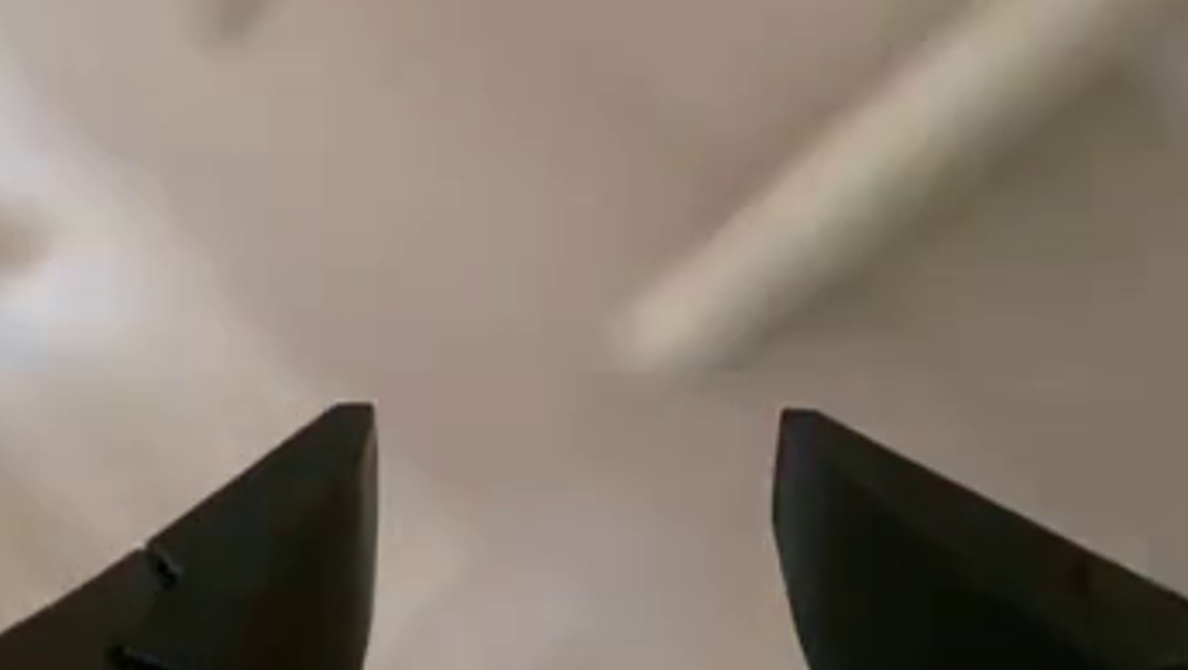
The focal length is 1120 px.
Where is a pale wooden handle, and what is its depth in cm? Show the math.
Position in the image: (1048, 32)
Edge pixels: (888, 84), (966, 176)
Size in the image = √((966 - 888)² + (176 - 84)²) = 121 px
Actual size ≈ 1.7 cm
Depth = focal length · actual size / size in the image = 1120 · 1.7 / 121 = 15.7 cm
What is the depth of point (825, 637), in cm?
9.3
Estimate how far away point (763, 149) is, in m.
0.166
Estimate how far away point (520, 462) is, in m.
0.202
